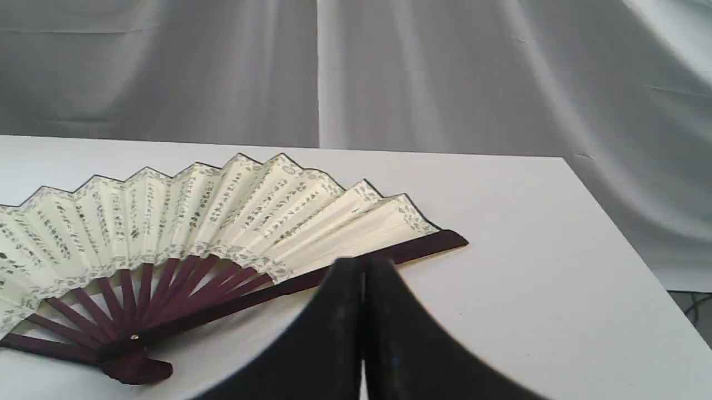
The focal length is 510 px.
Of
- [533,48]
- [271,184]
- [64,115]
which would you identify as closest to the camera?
[271,184]

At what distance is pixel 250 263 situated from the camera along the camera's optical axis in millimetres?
436

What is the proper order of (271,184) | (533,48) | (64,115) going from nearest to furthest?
(271,184), (533,48), (64,115)

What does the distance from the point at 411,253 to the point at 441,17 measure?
0.973 meters

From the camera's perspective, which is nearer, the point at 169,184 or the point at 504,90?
the point at 169,184

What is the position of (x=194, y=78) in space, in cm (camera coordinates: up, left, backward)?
(26.1, 46.6, -141.6)

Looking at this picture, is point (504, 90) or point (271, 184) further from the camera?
point (504, 90)

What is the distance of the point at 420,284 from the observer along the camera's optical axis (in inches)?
17.45

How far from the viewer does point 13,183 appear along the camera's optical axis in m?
0.595

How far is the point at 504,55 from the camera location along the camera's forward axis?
134.3cm

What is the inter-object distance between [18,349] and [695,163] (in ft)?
5.339

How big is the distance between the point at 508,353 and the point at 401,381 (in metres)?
0.342

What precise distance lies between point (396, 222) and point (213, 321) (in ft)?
0.672

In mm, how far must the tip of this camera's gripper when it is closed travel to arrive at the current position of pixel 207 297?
306

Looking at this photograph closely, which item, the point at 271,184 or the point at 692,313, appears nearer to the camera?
the point at 271,184

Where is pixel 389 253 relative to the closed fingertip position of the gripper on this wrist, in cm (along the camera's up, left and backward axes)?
(-4.7, -2.5, -35.0)

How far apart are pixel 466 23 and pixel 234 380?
4.414 feet

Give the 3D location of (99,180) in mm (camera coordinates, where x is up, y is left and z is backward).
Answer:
(-10, 305, -592)

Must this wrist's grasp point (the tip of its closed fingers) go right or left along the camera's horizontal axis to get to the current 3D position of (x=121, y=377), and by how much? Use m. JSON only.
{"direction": "left", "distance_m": 0.154}

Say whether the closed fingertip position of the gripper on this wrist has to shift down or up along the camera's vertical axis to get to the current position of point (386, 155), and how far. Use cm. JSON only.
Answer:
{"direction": "up", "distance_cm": 5.2}

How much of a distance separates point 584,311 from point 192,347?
0.309 m

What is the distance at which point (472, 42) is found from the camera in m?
1.332

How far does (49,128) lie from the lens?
152.0cm

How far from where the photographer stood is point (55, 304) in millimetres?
401

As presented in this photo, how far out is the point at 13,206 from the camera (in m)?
0.544

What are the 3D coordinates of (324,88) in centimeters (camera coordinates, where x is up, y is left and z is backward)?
(23.2, 10.4, -140.2)

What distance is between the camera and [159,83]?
1.430 metres
